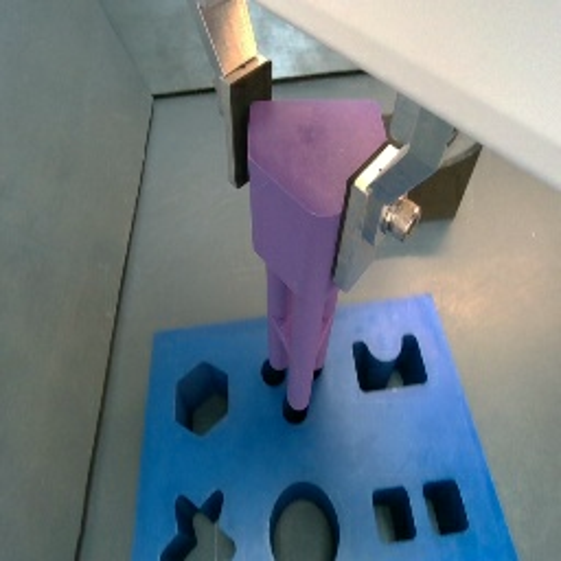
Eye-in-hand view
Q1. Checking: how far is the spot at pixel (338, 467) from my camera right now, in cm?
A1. approx. 22.4 centimeters

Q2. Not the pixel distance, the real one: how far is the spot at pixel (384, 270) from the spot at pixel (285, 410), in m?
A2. approx. 0.168 meters

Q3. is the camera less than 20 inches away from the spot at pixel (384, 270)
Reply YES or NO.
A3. YES

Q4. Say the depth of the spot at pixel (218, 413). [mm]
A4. approx. 292 millimeters

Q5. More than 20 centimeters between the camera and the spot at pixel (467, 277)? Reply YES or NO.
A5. YES

